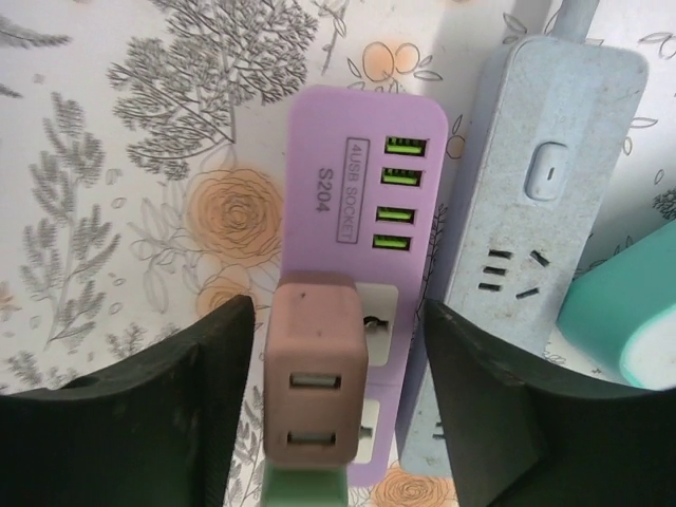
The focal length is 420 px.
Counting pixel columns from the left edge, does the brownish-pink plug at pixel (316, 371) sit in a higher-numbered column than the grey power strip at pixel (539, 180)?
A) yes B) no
B
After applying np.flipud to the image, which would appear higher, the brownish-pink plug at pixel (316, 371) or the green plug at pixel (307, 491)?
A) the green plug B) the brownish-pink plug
A
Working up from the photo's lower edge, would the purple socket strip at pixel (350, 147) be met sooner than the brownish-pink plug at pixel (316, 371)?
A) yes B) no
B
